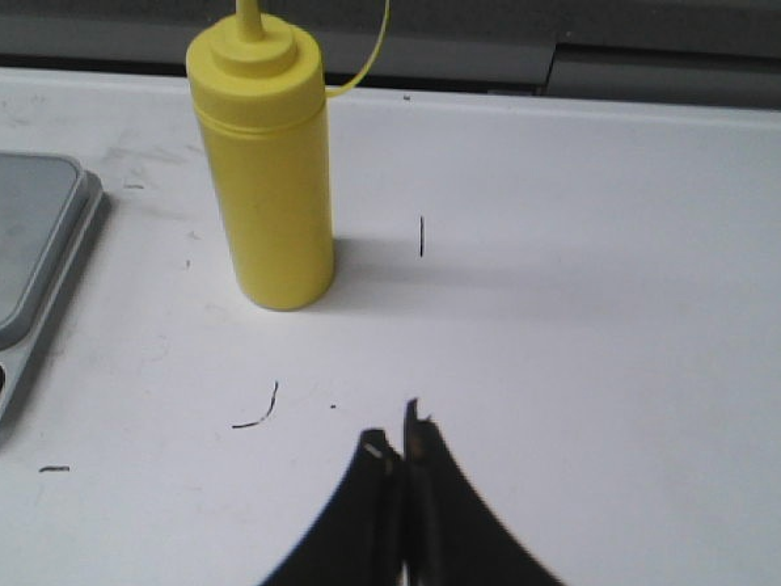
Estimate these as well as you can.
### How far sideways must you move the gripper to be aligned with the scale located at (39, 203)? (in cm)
22.0 cm to the left

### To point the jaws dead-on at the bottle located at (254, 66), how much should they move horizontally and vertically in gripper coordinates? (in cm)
6.2 cm to the left, 6.7 cm up

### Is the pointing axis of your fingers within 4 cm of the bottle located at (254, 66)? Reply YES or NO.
NO

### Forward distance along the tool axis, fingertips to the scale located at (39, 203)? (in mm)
295 mm

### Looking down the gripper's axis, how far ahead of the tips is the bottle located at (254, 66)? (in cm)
19.5 cm

